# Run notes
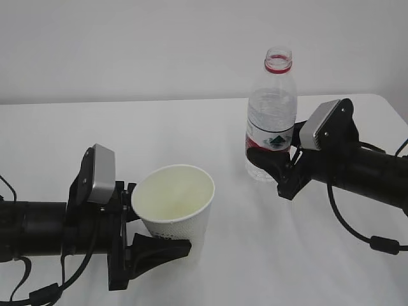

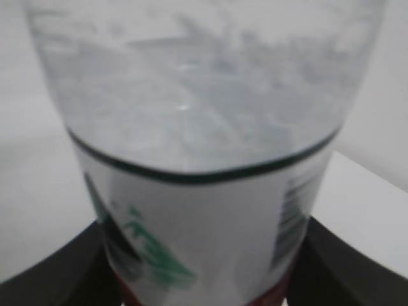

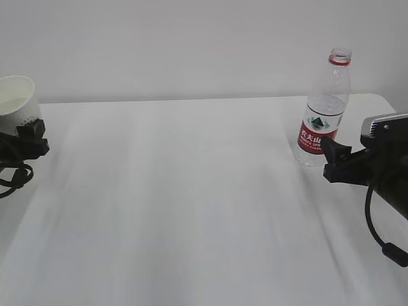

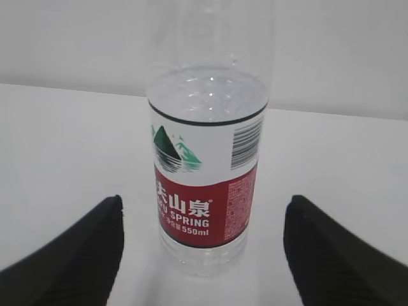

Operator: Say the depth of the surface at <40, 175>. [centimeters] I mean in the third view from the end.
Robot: 29.8 centimeters
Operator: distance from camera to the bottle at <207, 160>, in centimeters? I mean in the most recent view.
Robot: 15.2 centimeters
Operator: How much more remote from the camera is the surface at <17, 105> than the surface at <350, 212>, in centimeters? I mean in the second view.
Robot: 8.5 centimeters
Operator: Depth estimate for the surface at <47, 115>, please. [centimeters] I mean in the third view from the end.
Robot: 38.6 centimeters
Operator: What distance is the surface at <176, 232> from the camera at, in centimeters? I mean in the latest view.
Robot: 19.1 centimeters
